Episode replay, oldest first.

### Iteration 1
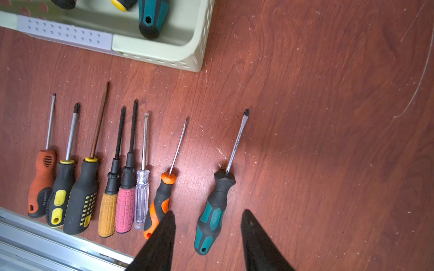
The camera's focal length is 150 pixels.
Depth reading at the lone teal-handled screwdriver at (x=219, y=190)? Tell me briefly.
Approximately 182 mm.

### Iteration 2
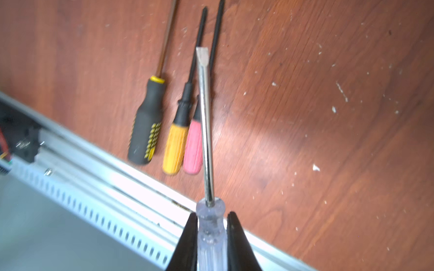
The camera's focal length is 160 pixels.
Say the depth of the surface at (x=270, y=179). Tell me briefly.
180 mm.
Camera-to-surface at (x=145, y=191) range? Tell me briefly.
Maybe 225 mm.

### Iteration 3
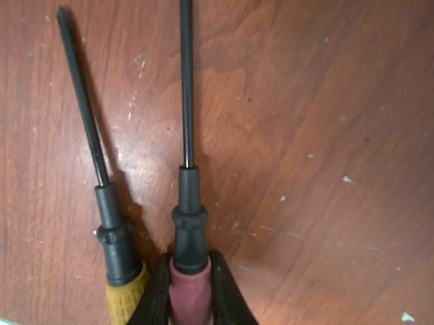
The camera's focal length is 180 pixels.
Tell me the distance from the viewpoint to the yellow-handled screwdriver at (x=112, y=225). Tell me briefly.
That's 77 mm.
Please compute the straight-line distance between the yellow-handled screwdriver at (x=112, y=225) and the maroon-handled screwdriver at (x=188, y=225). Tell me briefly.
Estimated: 35 mm.
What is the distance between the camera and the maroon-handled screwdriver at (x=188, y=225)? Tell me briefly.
Looks like 75 mm.

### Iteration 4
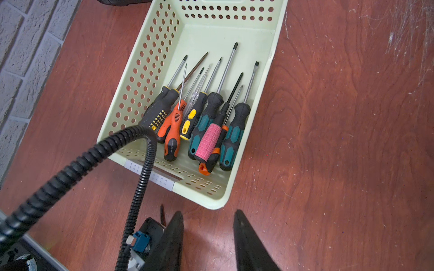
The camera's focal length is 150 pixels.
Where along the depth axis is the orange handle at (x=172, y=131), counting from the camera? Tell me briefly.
Roughly 263 mm.
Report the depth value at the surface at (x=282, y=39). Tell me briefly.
Looks like 266 mm.

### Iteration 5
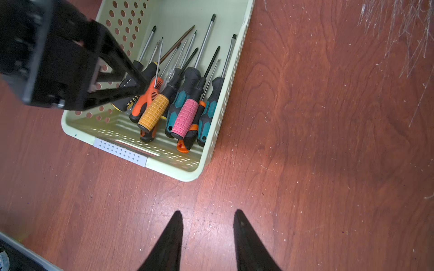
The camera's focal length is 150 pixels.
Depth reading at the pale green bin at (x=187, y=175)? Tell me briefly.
Close to 160 mm.
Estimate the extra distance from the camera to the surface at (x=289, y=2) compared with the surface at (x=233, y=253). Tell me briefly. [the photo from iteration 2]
Roughly 65 mm.
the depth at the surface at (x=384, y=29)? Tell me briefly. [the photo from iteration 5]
That's 216 mm.
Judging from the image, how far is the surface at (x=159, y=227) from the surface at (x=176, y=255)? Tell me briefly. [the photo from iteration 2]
197 mm
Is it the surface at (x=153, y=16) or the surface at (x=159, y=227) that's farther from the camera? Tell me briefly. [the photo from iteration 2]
The surface at (x=159, y=227) is farther.
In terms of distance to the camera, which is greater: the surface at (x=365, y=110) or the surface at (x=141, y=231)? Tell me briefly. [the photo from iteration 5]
The surface at (x=141, y=231) sits farther back.
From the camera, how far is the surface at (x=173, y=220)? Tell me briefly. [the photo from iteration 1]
Around 93 mm.
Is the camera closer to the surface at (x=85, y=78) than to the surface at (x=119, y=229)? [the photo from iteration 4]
No
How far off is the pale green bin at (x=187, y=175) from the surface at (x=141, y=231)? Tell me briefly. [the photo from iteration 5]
Just about 167 mm.
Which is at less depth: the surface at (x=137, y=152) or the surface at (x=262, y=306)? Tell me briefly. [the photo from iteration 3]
Should be the surface at (x=137, y=152).
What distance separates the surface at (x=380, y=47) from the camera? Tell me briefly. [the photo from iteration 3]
The depth is 75 mm.
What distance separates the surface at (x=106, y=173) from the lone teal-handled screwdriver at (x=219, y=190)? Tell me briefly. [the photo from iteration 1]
Estimated: 160 mm.
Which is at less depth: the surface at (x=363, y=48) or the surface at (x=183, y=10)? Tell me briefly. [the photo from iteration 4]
the surface at (x=363, y=48)
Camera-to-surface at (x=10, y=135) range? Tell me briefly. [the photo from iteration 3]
About 71 mm from the camera.
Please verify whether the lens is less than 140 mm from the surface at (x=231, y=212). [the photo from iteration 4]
No
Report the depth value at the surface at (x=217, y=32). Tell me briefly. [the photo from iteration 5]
I'd say 265 mm.
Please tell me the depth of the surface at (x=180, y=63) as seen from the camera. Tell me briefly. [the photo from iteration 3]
Roughly 70 mm from the viewpoint.
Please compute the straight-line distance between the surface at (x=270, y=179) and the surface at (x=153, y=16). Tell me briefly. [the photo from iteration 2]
My estimate is 197 mm.
